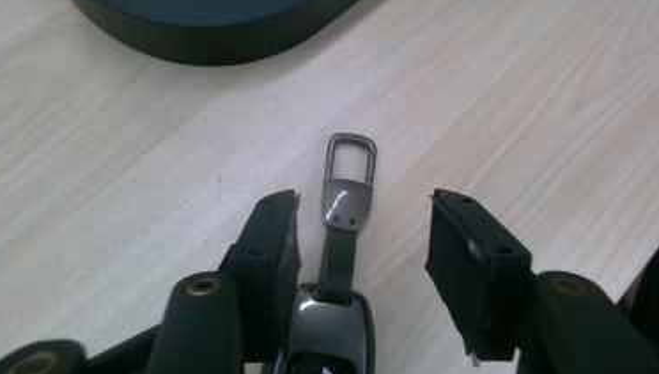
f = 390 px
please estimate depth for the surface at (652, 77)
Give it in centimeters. The camera is 19.8 centimeters from the surface at (652, 77).
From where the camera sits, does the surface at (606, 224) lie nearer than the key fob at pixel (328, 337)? No
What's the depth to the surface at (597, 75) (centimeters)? That's 19.4 centimeters.
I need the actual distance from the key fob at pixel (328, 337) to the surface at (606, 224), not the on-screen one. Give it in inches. Approximately 5.5 inches.
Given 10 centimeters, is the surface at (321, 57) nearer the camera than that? No
